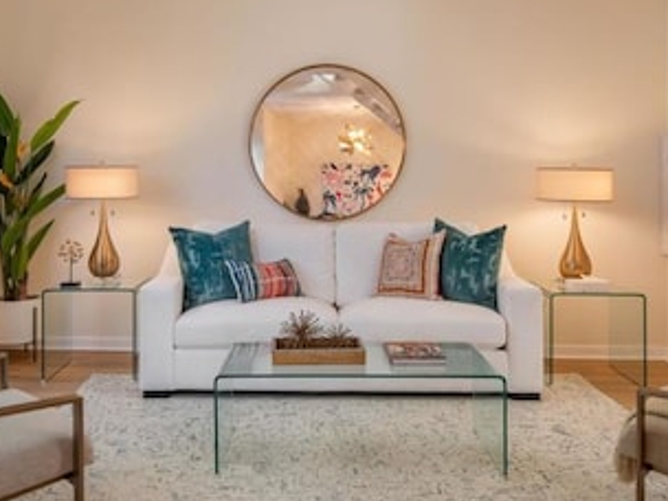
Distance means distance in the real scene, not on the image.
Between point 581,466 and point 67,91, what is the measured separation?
153 inches

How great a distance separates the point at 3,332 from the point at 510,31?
12.3 ft

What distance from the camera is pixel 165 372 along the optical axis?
14.1 feet

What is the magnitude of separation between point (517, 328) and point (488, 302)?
0.32 meters

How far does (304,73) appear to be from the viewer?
17.4 feet

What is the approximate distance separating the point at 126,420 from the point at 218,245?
4.02ft

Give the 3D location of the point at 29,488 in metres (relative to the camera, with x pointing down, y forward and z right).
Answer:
(0.71, 2.46, -0.91)

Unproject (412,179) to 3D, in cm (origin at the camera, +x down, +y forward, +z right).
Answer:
(-47, 538, 51)

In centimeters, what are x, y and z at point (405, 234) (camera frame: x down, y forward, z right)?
(-11, 504, 43)

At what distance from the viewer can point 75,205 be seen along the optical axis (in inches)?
212

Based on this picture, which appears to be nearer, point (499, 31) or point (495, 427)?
point (495, 427)

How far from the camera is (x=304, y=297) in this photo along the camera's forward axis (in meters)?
4.82

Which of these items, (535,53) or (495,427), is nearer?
(495,427)

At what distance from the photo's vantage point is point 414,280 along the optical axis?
475 centimetres

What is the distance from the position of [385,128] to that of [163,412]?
2345 mm

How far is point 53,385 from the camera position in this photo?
4561mm

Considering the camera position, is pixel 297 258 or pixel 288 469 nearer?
pixel 288 469

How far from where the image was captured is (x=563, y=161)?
5.36 m

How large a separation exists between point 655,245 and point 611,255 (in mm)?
296

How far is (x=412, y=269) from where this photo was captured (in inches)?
188

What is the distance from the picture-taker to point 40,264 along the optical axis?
540 centimetres
